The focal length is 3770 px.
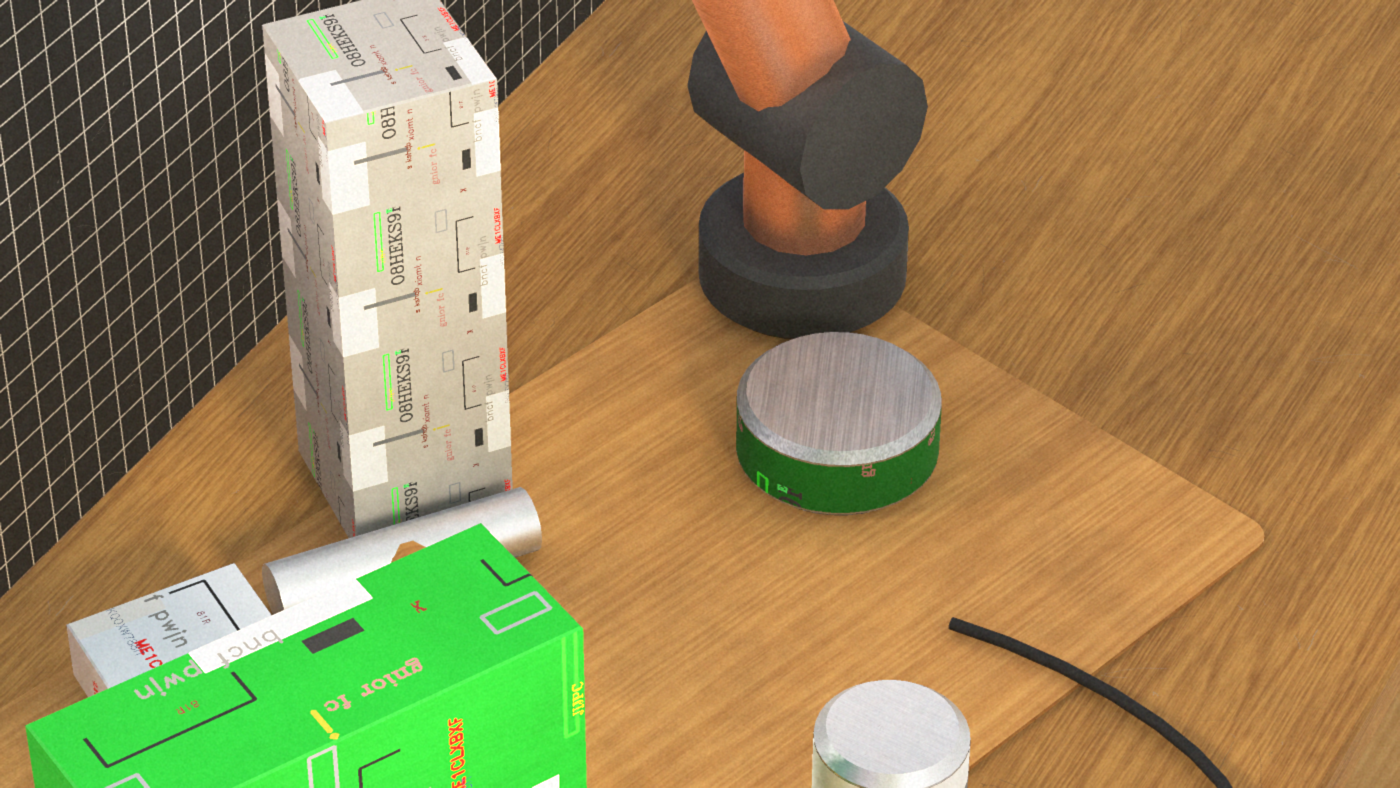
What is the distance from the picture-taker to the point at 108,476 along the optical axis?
6.719 ft

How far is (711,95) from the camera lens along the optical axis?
1.606m

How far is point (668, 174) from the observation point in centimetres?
173.9

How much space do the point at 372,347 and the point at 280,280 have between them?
0.690m

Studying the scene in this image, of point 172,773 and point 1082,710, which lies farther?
point 1082,710

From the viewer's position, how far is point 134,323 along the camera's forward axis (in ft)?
6.632

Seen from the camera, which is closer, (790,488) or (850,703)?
(850,703)

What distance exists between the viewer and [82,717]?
1.143m

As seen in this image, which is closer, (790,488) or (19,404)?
(790,488)

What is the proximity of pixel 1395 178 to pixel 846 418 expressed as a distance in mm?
340

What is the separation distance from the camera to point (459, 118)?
142.2 centimetres

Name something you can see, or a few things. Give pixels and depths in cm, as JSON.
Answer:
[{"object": "can", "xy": [838, 423], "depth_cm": 154.6}]

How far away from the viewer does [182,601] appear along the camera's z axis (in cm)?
147.2

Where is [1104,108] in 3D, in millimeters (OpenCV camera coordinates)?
(191, -135, 1780)

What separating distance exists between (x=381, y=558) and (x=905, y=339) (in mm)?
275

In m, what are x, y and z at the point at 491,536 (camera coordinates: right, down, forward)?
(-0.067, 0.046, 1.207)

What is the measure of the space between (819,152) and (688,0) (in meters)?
0.295

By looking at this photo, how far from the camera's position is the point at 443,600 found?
118.4cm
